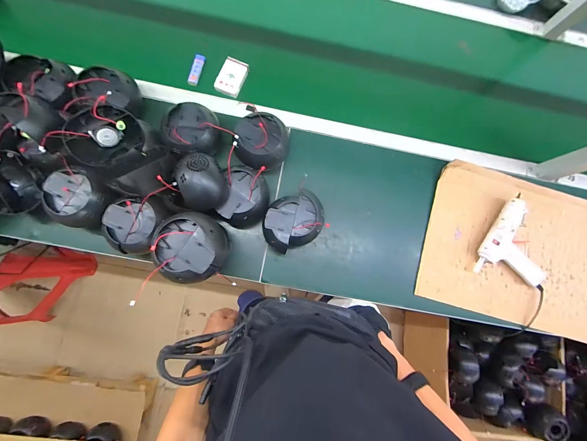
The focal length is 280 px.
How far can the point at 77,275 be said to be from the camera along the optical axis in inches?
48.92

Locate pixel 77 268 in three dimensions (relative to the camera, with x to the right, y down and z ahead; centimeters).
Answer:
(-95.8, 21.2, 122.3)

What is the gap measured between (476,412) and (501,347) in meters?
0.28

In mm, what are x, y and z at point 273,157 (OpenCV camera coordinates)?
(-46, -143, 629)

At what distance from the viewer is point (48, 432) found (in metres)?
1.04

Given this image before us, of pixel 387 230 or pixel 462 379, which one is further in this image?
pixel 462 379

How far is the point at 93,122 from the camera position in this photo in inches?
21.28

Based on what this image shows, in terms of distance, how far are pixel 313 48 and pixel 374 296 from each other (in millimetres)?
931

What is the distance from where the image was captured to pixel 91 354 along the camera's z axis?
4.271 ft

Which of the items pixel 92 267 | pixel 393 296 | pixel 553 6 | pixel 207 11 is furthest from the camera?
pixel 92 267

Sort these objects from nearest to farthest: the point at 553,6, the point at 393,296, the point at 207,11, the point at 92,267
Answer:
the point at 393,296
the point at 553,6
the point at 207,11
the point at 92,267

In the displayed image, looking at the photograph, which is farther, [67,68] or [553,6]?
[553,6]

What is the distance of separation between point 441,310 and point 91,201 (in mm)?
830

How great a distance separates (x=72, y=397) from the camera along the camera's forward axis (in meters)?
1.13

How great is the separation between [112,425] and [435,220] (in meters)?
1.40

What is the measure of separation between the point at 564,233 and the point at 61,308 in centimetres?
188.3

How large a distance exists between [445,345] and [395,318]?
256 mm

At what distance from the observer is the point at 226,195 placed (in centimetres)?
60.5

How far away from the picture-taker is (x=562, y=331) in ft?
2.19

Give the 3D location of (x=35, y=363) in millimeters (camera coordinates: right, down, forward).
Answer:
(-1165, 644, 1242)

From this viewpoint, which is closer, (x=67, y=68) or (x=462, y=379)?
(x=67, y=68)

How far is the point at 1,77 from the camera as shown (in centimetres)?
59.1

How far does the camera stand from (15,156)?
1.907 feet
